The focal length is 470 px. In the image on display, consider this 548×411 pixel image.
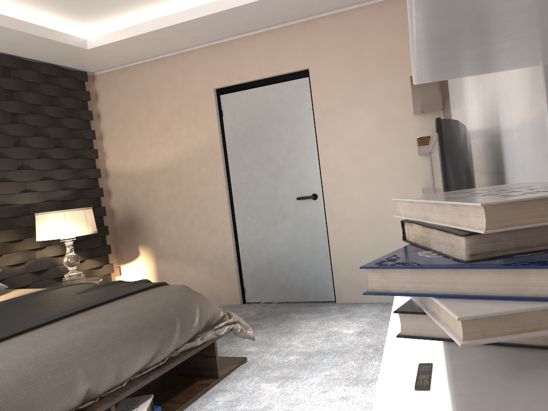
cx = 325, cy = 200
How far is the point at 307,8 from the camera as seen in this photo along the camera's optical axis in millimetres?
3819

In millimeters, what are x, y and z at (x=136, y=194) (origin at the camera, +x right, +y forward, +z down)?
(-1982, 4936, -66)

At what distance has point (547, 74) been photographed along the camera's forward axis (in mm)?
681

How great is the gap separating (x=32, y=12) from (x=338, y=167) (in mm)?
2728

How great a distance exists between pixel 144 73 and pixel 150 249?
1.80 meters

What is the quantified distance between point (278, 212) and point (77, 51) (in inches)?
90.5

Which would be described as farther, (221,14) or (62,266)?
(62,266)

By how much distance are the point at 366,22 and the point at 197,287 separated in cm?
298

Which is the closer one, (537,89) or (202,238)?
(537,89)

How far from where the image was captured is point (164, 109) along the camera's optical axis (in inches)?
186

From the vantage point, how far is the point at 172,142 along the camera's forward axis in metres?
4.72

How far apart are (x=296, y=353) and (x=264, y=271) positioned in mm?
1533

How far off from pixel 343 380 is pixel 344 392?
150mm

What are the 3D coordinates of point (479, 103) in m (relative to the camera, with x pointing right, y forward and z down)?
(0.44, 1.36, -0.28)

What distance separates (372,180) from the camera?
3.99m

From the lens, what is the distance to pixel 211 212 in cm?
461

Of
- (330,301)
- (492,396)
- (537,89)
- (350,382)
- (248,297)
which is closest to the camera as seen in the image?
(492,396)

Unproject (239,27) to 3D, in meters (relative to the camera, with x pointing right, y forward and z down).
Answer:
(-0.75, 4.08, -1.50)

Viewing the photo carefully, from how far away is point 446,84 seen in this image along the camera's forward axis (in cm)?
261

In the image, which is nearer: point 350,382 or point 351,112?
point 350,382

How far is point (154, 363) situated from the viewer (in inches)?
92.0

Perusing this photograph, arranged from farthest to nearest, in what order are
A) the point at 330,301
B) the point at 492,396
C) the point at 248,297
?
the point at 248,297, the point at 330,301, the point at 492,396

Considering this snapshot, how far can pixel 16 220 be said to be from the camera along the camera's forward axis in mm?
4027
